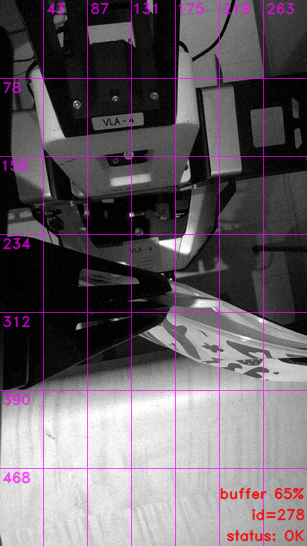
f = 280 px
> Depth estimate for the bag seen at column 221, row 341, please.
0.152 meters
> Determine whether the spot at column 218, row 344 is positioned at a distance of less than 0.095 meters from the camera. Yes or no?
no
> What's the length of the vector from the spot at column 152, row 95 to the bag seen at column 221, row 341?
0.185 meters
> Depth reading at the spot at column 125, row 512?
0.279 meters
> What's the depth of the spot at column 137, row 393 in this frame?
0.282 meters
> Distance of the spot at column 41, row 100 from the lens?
0.218 meters
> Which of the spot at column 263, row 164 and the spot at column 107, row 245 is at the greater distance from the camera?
the spot at column 107, row 245
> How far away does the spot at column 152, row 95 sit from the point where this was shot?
0.208 meters
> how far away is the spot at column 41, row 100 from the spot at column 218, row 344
0.226 meters
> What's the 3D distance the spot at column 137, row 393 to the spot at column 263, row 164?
0.397 meters
